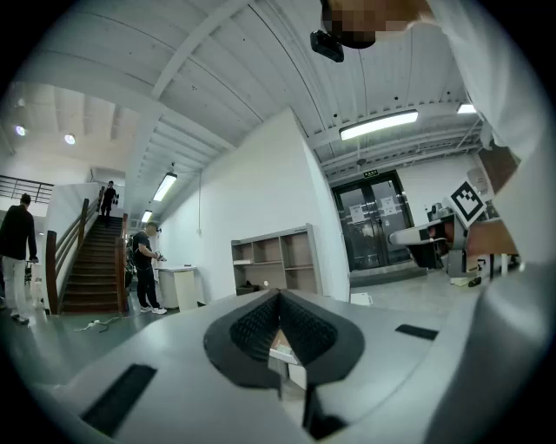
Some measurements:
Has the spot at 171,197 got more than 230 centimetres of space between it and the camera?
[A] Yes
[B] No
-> A
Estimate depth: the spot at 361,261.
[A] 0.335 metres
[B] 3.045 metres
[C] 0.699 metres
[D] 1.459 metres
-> B
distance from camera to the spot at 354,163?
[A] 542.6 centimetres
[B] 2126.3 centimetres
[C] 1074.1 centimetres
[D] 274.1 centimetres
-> D
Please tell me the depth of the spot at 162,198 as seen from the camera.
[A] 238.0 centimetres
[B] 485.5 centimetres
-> A
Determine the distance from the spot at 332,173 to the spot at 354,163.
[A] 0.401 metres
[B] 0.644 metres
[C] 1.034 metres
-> B
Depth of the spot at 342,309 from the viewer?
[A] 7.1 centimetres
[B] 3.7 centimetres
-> A
